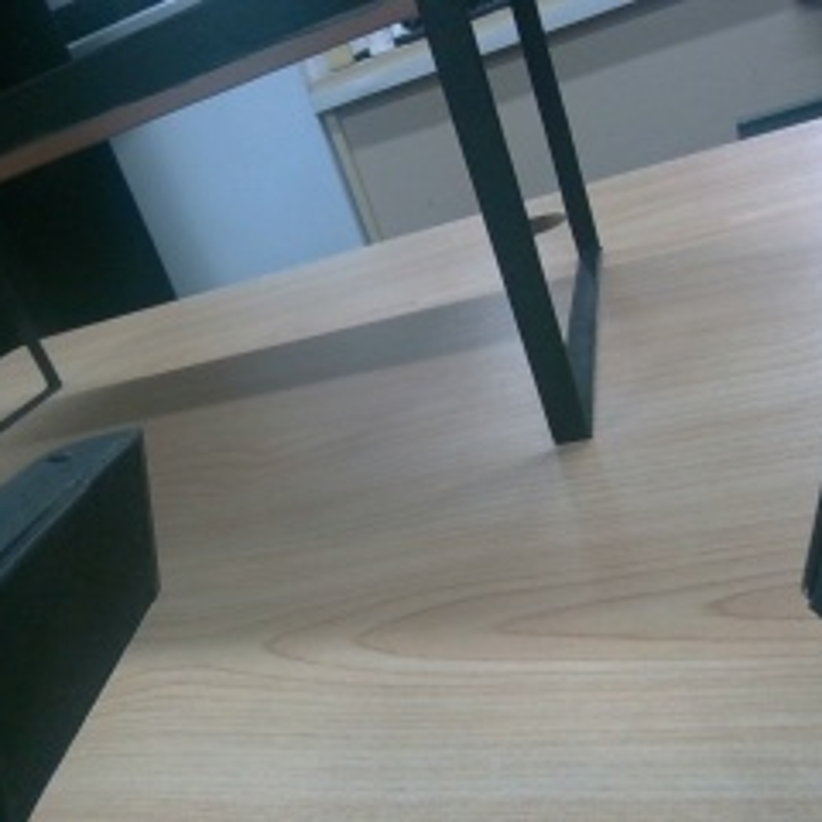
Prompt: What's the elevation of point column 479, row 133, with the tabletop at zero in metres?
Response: 0.103

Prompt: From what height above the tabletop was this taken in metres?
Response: 0.124

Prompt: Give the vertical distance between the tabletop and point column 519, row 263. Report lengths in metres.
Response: 0.066

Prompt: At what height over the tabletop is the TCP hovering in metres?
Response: 0.071

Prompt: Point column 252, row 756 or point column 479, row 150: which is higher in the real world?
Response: point column 479, row 150

